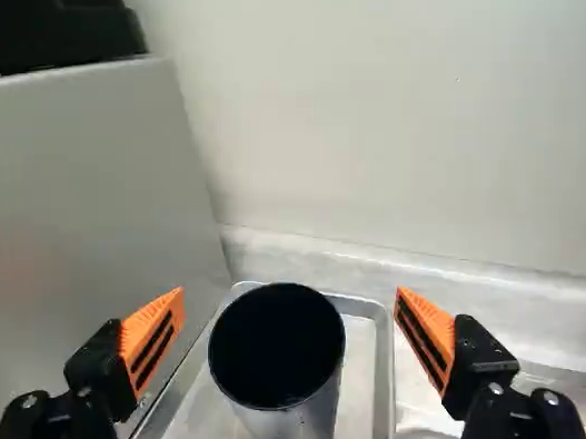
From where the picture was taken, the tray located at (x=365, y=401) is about 27.4 cm away.
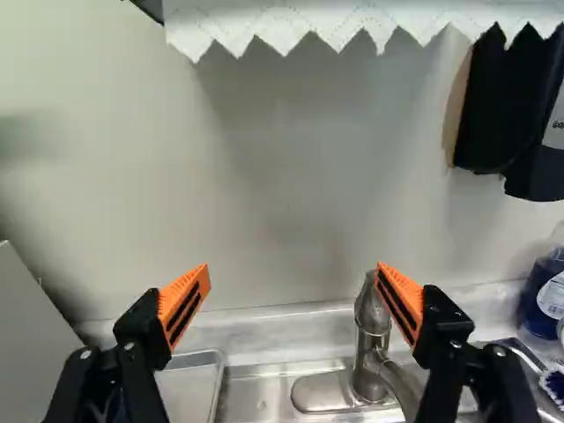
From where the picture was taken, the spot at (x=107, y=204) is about 32.4 cm away.
